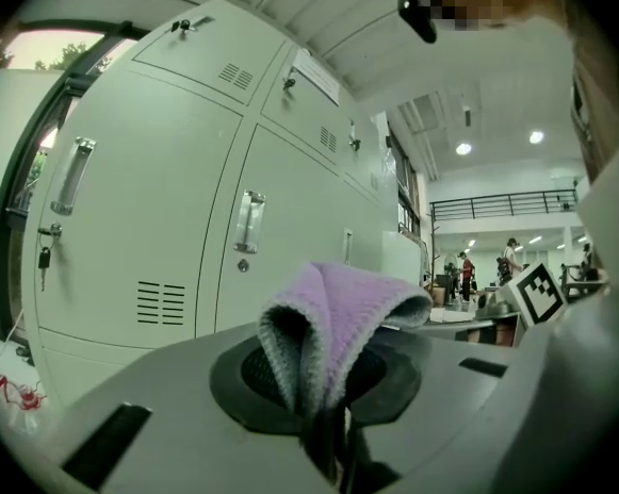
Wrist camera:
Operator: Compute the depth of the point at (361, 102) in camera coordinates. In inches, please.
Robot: 47.1 inches
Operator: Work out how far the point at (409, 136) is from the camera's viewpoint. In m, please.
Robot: 3.633 meters
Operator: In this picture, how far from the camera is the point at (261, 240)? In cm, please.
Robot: 27.9 centimeters
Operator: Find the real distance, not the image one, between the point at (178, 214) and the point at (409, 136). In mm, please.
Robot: 5603 millimeters
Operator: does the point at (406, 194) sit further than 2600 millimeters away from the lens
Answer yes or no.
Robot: yes
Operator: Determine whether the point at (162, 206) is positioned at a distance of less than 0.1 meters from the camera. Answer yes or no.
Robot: no
